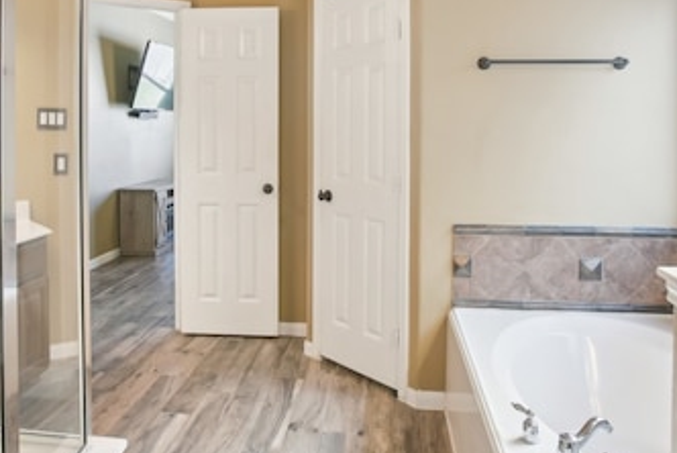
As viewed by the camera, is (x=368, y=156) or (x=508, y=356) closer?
(x=508, y=356)

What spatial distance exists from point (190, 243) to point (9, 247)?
7.23ft

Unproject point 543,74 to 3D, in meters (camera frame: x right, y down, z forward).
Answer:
(0.94, -0.71, 2.48)

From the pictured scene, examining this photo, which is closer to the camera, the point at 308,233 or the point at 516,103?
the point at 516,103

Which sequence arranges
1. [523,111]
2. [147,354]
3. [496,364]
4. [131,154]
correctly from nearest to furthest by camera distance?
[496,364], [523,111], [147,354], [131,154]

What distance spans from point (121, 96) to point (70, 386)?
4.40 meters

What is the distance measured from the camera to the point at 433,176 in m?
2.58

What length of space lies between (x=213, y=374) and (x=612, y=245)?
2087 millimetres

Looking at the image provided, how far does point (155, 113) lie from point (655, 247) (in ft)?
17.3

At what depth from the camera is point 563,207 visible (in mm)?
2580

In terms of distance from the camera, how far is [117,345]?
337 centimetres

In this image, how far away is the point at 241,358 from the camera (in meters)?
3.25

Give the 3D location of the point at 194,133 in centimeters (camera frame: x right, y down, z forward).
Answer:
(-92, -60, 339)

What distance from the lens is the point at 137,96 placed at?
5560 millimetres

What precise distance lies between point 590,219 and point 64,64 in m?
2.30

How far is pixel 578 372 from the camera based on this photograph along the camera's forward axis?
2393 mm

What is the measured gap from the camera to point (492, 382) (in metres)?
1.96

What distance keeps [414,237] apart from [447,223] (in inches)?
6.6

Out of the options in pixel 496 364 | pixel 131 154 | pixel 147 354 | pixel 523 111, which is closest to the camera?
pixel 496 364

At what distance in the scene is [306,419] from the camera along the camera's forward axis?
259 centimetres

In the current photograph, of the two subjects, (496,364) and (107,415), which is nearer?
(496,364)

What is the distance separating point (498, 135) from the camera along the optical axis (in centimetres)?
254

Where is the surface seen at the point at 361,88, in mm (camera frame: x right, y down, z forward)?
(118, -721, 2758)
